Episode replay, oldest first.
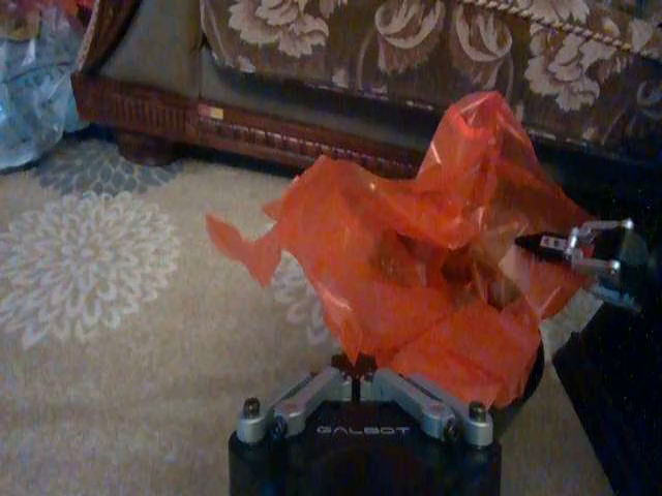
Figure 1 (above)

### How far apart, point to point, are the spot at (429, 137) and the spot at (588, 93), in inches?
Roughly 13.5 inches.

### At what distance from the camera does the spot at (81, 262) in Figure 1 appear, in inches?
Roughly 25.2 inches.

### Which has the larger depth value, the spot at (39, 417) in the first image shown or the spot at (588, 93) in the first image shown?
The spot at (588, 93) in the first image shown.

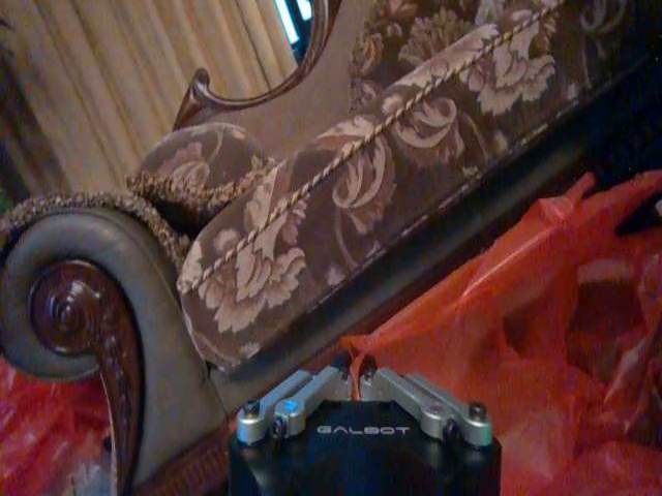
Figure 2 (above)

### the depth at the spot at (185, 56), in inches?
Roughly 75.9 inches.

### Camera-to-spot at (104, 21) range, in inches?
Roughly 72.8 inches.

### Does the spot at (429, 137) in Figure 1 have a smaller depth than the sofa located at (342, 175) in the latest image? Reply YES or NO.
NO.

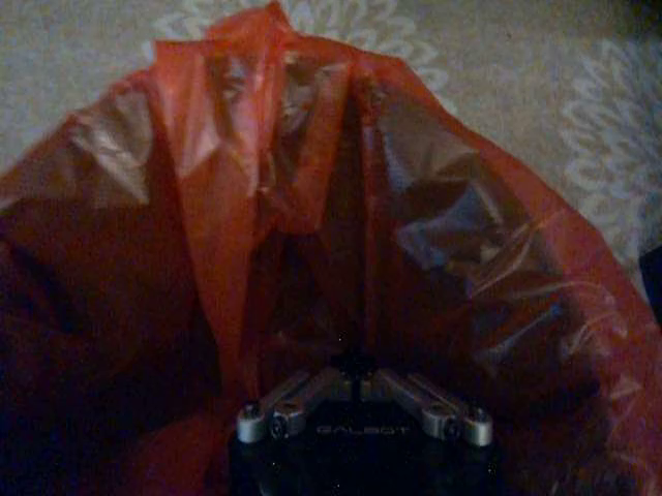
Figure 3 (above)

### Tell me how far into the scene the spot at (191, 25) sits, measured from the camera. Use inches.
Roughly 19.0 inches.

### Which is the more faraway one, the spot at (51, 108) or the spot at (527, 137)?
The spot at (527, 137).

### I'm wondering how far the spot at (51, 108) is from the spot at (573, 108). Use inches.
Roughly 28.5 inches.

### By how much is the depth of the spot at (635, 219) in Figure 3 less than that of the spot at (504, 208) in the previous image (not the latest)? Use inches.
14.0 inches.

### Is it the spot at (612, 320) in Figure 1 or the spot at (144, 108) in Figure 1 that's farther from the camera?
The spot at (144, 108) in Figure 1.

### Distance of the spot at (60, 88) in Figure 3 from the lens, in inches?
Roughly 16.9 inches.

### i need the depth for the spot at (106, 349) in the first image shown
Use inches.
Roughly 21.7 inches.

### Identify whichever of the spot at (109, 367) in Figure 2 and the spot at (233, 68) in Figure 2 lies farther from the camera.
The spot at (233, 68) in Figure 2.

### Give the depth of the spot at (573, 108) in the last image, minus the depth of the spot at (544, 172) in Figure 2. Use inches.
-12.1 inches.

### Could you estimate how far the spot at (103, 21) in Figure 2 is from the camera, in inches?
Roughly 72.8 inches.

